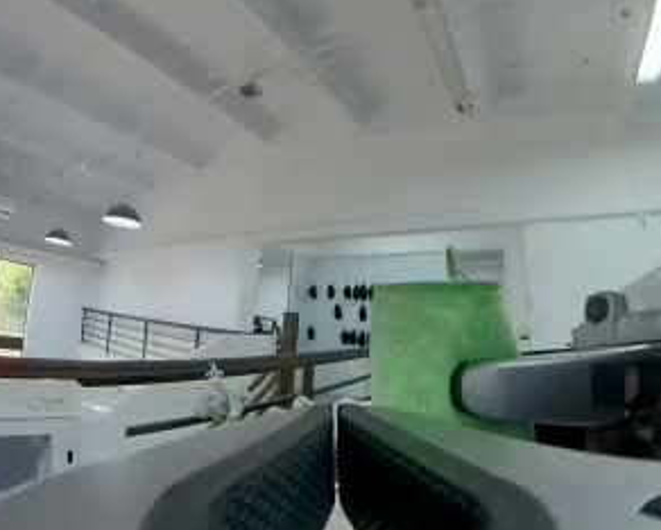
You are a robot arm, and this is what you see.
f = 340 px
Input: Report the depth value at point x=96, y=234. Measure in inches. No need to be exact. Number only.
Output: 228
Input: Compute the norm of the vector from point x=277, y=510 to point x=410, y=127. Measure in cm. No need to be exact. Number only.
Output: 389
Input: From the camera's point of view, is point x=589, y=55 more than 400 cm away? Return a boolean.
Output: False
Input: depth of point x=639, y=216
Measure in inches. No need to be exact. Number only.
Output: 97
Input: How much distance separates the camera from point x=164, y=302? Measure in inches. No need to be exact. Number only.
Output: 207
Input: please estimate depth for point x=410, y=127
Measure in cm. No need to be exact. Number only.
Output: 353
